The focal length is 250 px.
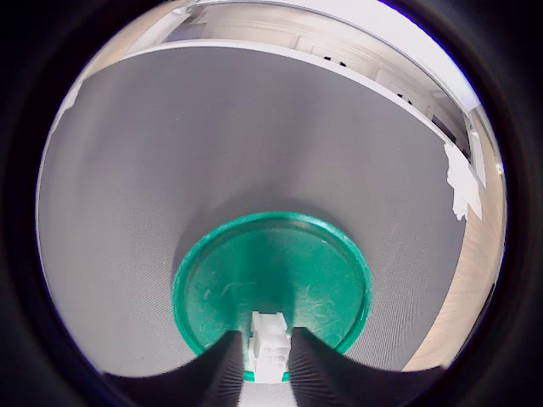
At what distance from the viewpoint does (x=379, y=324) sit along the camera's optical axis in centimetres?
9.9

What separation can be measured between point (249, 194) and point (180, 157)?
0.032 metres

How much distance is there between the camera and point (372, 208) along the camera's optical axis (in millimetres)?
97

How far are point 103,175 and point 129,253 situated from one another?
0.133 feet

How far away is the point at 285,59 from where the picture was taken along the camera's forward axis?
9.1 cm

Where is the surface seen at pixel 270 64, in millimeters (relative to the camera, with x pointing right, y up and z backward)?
(-2, 68, -90)

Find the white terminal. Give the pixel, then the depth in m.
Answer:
[269, 346], 0.062 m

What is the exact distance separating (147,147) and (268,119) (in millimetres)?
53

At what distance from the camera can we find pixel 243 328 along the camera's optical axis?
89 millimetres

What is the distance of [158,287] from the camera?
3.39 inches

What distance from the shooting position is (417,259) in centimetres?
10.1

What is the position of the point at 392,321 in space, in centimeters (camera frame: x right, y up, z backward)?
(6.6, -6.2, -10.1)

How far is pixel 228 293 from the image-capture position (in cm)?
8.8

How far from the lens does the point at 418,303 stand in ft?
0.338

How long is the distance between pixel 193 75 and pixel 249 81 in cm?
2.8
